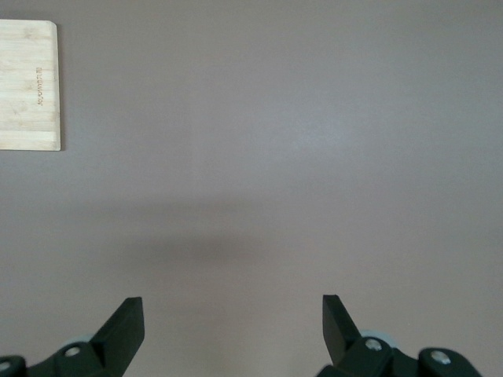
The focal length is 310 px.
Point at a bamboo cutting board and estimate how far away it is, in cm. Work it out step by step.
Position in the image: (28, 42)
Endpoints: (30, 20), (30, 149)
Size in the image = 149 - 20 = 129 px
Real size: about 24.0 cm
Distance from the camera = focal length * real size / size in the image = 310 * 24.0 / 129 = 57.7 cm
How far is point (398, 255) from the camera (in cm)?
59.9
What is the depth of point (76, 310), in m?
0.628
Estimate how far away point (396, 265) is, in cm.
60.1
